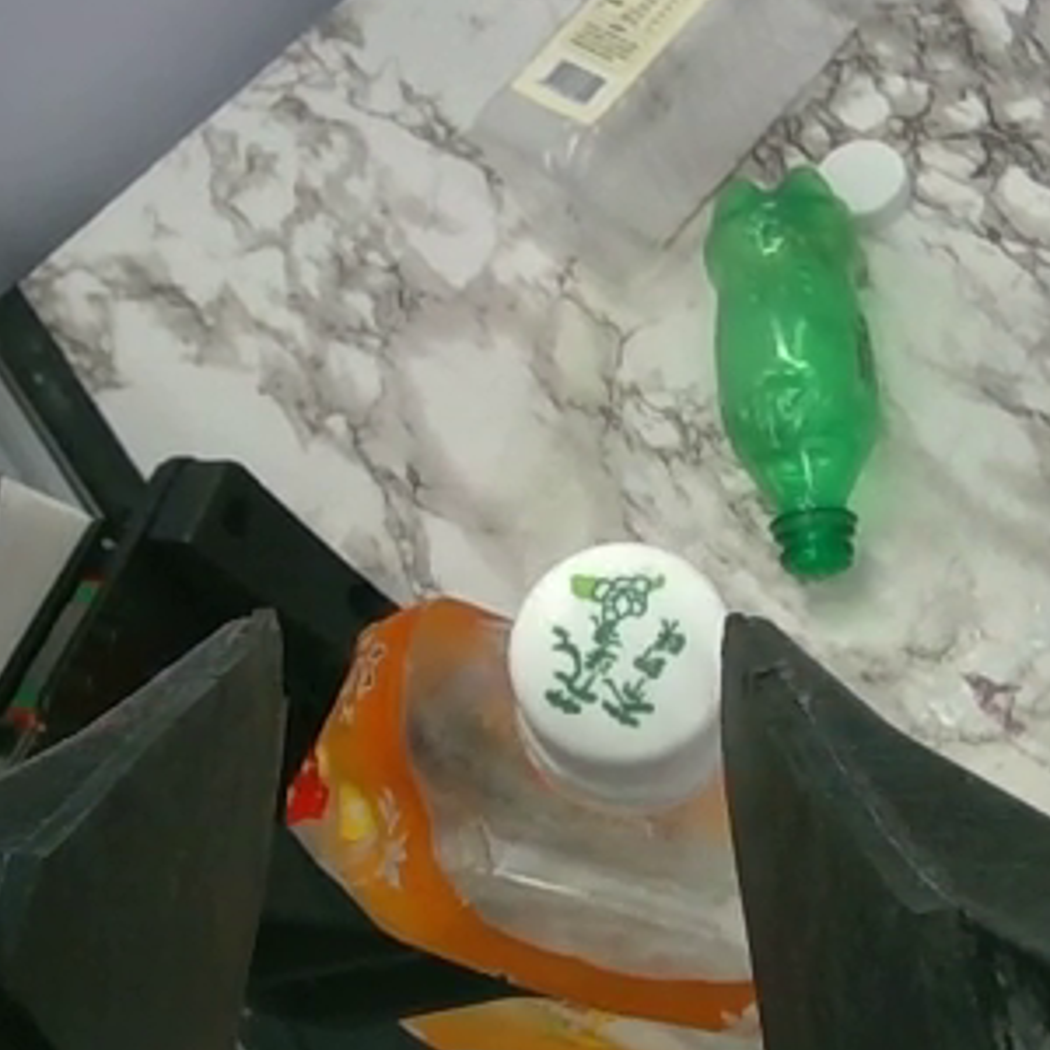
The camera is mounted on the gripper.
Input: Which way would a fan aimed from the wide orange bottle at pixel (512, 792) at the slim green bottle at pixel (799, 393) push the air, right or left as seen by the camera?
Output: Right
Input: Sweeping the slim green bottle at pixel (799, 393) away from the wide orange bottle at pixel (512, 792) means moving it which way in the image, left or right?
Output: Right
Input: Suppose we store range-from-camera for the wide orange bottle at pixel (512, 792) and the slim green bottle at pixel (799, 393). Which gets the maximum of the two ranges, the slim green bottle at pixel (799, 393) or the wide orange bottle at pixel (512, 792)?
Output: The slim green bottle
Input: Measuring in pixels up from the bottom edge of the photo, is the slim green bottle at pixel (799, 393) at a lesser height than the white cap at pixel (621, 635)?
Output: No
Input: In image coordinates where y increases downward, which object has the smaller y value: the slim green bottle at pixel (799, 393) or the wide orange bottle at pixel (512, 792)?
Output: The slim green bottle
